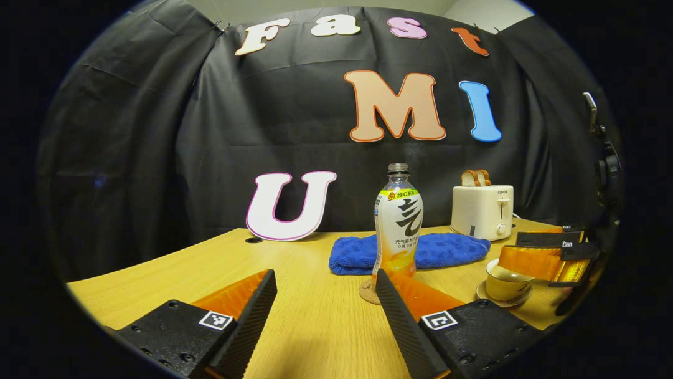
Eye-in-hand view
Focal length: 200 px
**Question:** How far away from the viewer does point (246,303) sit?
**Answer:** I'd say 87 mm.

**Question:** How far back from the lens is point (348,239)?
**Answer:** I'd say 498 mm.

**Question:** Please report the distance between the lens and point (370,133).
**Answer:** Somewhere near 703 mm.

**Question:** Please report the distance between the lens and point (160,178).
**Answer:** I'd estimate 561 mm.

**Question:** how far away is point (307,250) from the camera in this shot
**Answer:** Roughly 528 mm from the viewpoint.

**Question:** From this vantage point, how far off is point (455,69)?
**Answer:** The depth is 622 mm.

